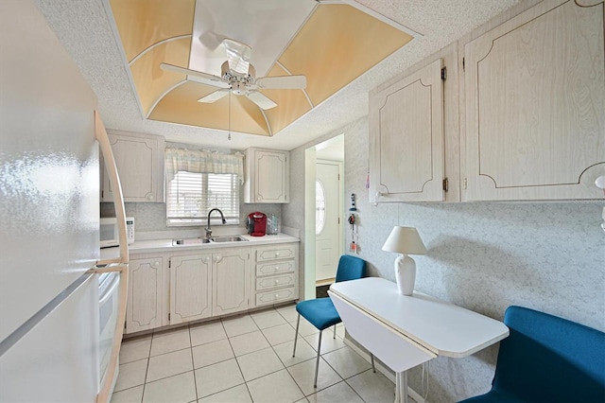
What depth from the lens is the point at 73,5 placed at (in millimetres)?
1098

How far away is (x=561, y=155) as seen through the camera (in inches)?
38.3

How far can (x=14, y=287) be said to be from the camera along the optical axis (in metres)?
0.38

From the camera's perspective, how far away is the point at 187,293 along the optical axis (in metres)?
2.82

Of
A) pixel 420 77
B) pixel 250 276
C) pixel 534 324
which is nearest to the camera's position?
pixel 534 324

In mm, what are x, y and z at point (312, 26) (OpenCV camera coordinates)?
(68, -1197, 1695)

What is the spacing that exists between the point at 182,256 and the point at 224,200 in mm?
1085

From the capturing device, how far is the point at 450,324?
52.1 inches

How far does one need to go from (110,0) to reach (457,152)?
1.91m

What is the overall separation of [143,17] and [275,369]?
2756 mm

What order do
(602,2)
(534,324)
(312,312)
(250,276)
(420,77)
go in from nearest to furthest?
1. (602,2)
2. (534,324)
3. (420,77)
4. (312,312)
5. (250,276)

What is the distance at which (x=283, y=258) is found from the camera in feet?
11.0

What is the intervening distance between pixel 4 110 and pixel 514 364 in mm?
1972

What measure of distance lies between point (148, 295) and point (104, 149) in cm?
238

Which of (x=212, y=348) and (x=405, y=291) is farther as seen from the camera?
(x=212, y=348)

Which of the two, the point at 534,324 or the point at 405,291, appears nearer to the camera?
the point at 534,324

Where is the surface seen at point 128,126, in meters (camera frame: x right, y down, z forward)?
(-1.87, -0.81, 2.65)

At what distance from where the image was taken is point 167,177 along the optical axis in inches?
125

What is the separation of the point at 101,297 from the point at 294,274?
226 cm

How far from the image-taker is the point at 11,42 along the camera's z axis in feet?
1.28

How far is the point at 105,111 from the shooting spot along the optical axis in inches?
87.0

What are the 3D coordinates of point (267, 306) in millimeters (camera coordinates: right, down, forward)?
(-469, 1419, 3355)

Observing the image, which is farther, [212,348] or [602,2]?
[212,348]
